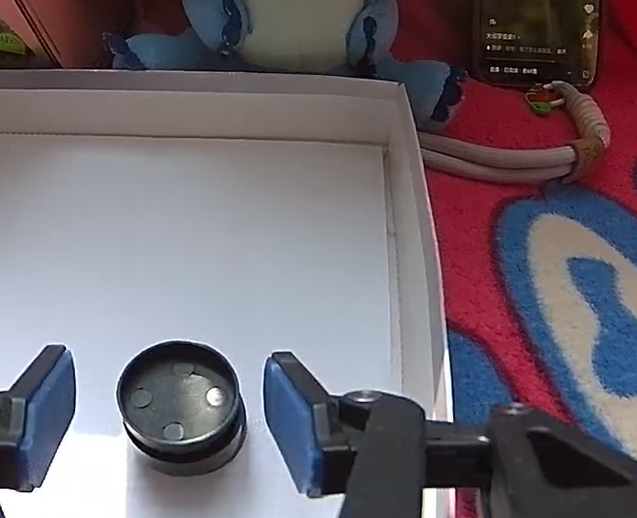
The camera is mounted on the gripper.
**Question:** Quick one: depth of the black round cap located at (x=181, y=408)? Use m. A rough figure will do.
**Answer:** around 0.18 meters

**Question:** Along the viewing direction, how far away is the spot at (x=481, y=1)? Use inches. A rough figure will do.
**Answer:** around 13 inches

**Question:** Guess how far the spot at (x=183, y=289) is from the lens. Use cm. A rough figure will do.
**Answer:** around 24 centimeters

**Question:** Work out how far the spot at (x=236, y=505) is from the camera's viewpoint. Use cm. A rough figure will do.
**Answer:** around 19 centimeters

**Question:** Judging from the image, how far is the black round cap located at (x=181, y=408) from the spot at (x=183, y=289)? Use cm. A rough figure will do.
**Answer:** around 6 centimeters

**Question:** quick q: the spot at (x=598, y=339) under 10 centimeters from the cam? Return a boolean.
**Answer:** false

